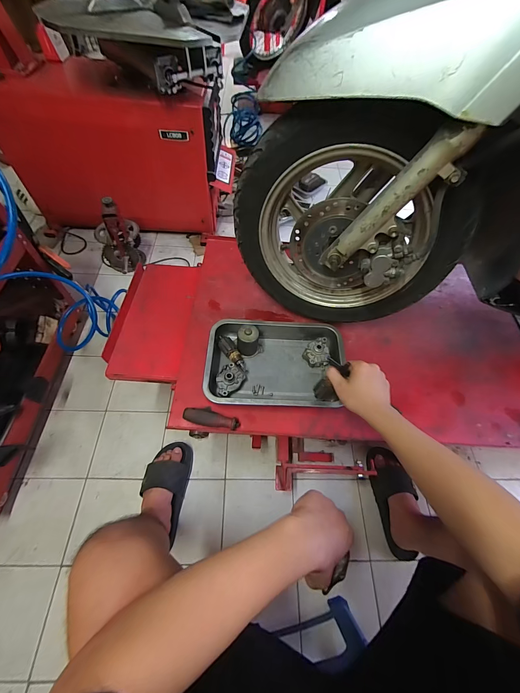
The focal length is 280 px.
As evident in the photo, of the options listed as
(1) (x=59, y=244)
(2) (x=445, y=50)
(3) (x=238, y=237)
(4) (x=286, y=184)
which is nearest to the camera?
(2) (x=445, y=50)

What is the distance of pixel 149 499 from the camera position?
28.44 inches

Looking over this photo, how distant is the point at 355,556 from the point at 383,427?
542 mm

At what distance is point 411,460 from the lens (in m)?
0.401

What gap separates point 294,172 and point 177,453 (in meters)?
0.765

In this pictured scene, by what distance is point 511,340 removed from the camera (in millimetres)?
735

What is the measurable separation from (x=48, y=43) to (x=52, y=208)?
1.940ft

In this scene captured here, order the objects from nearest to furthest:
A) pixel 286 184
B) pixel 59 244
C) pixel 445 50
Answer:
pixel 445 50 → pixel 286 184 → pixel 59 244

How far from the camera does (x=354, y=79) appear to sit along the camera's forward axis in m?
0.349

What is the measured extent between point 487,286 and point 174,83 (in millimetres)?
1025

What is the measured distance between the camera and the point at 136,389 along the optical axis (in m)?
0.970

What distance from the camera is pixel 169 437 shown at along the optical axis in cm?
88.0

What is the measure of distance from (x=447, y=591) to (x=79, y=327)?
1.265 metres

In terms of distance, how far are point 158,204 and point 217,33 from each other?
0.712 m

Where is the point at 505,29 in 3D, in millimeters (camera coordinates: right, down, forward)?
(243, -313, 277)

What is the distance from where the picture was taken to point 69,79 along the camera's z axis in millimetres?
1105

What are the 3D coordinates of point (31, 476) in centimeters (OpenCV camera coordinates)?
(-66.3, 37.8, 81.4)

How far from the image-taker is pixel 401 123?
0.404 meters

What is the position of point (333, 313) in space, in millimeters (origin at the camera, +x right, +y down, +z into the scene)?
(181, -82, 691)

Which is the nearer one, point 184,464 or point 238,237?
point 238,237

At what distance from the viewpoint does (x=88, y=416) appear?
2.981 feet

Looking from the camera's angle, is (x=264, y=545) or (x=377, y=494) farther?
(x=377, y=494)

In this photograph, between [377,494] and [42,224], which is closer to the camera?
[377,494]
